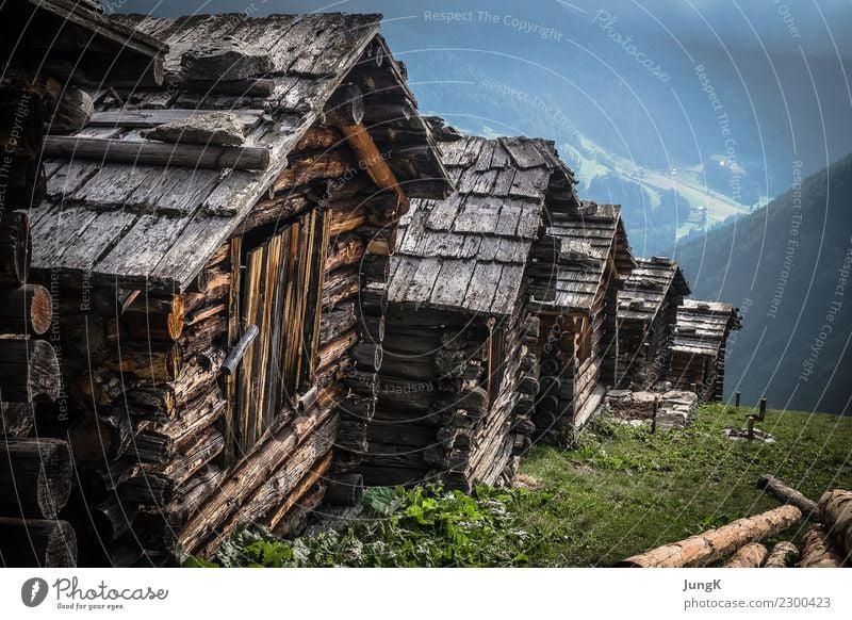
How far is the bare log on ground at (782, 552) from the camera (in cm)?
618.0
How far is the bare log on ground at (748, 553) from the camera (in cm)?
607.4
